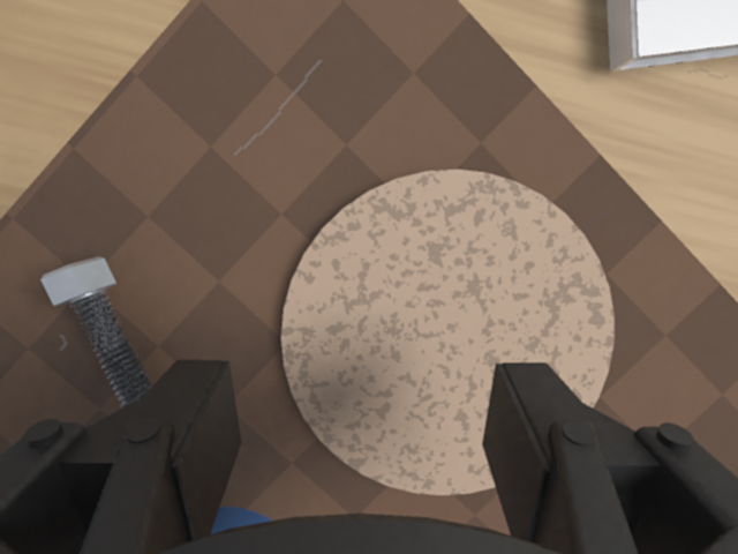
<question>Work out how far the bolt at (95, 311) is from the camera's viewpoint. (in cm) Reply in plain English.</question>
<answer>The distance between the lens and the bolt at (95, 311) is 12.1 centimeters.</answer>
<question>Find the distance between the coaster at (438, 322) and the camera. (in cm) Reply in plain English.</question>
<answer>As far as I can tell, the coaster at (438, 322) is 13.0 centimeters from the camera.</answer>
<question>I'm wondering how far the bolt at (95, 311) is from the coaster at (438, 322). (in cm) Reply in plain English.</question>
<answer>Measured in 3D, the distance from the coaster at (438, 322) to the bolt at (95, 311) is 9.9 centimeters.</answer>
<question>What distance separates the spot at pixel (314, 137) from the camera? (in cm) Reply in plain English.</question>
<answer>In this image, the depth of the spot at pixel (314, 137) is roughly 12.6 centimeters.</answer>
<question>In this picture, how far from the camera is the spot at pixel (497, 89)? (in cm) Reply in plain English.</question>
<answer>In camera coordinates, the spot at pixel (497, 89) has a depth of 12.6 centimeters.</answer>
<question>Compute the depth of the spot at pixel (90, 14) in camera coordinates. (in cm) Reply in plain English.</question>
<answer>In this image, the depth of the spot at pixel (90, 14) is roughly 12.2 centimeters.</answer>
